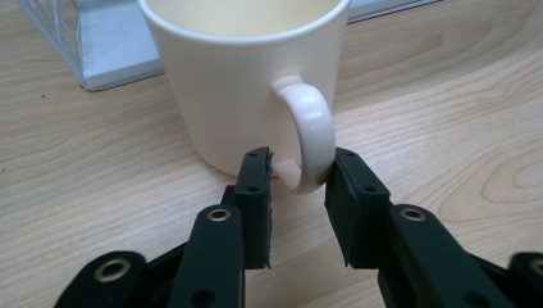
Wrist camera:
In terms of depth, which comes first from the camera: the spot at pixel (231,171) or the cream ceramic mug at pixel (243,82)?
Answer: cream ceramic mug at pixel (243,82)
In terms of depth, which comes first from the camera: the spot at pixel (104,12) or the spot at pixel (117,208)?
Answer: spot at pixel (117,208)
In terms of depth, which comes first from the camera: the spot at pixel (131,163) or the spot at pixel (138,99)?
Answer: spot at pixel (131,163)
Report the point-to-point distance between the cream ceramic mug at pixel (243,82) and the spot at pixel (530,154). Answer in centimetres. Just the number.
Answer: 18.0
What's the depth of the spot at pixel (530,154) in this frame? Answer in centimetres. Just the number.
Answer: 16.7
Using depth, how far is the spot at pixel (231,171) from the spot at pixel (131,163)? Answer in centimetres. Just the number.
Answer: 6.3
Find the distance between the spot at pixel (101,141) and the camera. Answer in centimetres. Just the number.
Answer: 17.5
